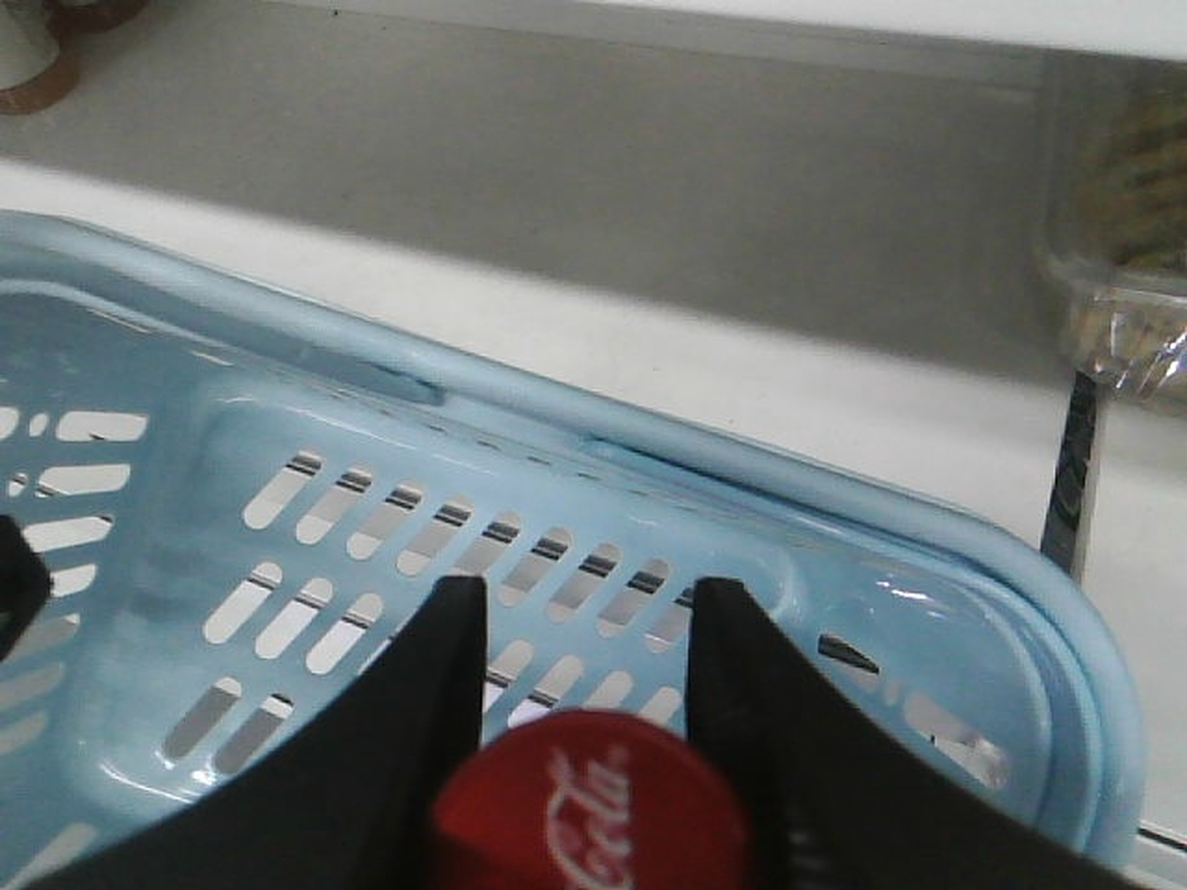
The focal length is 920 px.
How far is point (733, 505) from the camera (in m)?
0.176
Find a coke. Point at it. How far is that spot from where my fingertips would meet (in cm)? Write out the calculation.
Where the fingertips would meet: at (592, 648), depth ≈ 12.0 cm
Coke: at (594, 813), depth ≈ 7.4 cm
Ahead = object depth − fingertip depth = 7.4 − 12.0 = -4.6 cm
Right of the fingertips ≈ 0.0 cm
Down from the fingertips ≈ 0.2 cm
Total distance = √(ahead² + right² + down²) = √((-4.6)² + 0.0² + 0.2²) = 4.6 cm
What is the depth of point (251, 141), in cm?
60.6
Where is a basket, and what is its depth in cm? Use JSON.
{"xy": [937, 546], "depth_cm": 16.9}
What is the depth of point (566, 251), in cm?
49.4
